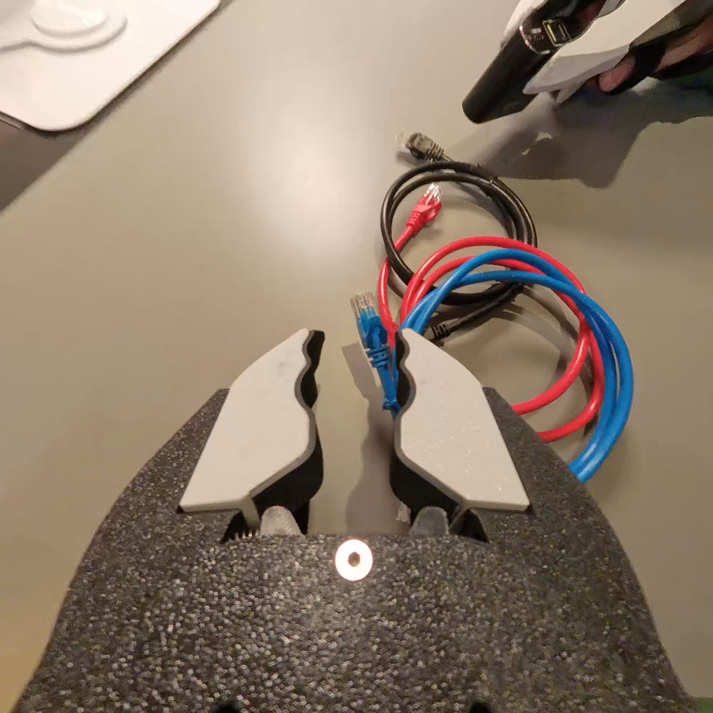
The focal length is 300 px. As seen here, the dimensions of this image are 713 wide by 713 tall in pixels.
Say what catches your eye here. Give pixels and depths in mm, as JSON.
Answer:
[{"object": "grey table", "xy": [192, 269], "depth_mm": 205}, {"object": "blue plug", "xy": [367, 316], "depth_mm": 155}, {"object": "switch", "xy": [501, 88], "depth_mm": 199}]

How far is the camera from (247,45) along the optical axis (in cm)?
27.7

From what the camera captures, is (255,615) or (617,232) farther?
(617,232)

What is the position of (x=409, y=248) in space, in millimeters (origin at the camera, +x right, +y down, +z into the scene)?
(39, -80, 221)

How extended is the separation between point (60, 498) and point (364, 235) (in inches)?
9.45

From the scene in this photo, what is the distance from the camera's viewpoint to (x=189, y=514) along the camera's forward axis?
60mm

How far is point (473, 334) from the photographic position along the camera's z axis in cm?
20.3

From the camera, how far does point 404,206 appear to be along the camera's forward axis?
23.2cm

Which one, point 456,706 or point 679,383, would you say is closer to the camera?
point 456,706

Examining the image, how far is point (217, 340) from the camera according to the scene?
7.52 inches

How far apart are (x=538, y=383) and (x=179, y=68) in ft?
1.280

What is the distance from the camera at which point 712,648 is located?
0.158 metres

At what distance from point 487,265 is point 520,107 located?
123mm

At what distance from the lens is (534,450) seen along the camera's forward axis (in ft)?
0.240

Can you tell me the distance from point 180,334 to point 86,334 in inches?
2.22

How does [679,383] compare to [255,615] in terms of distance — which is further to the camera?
[679,383]

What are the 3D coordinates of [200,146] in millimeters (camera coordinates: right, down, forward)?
(-124, -167, 238)

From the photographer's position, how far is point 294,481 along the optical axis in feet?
0.225
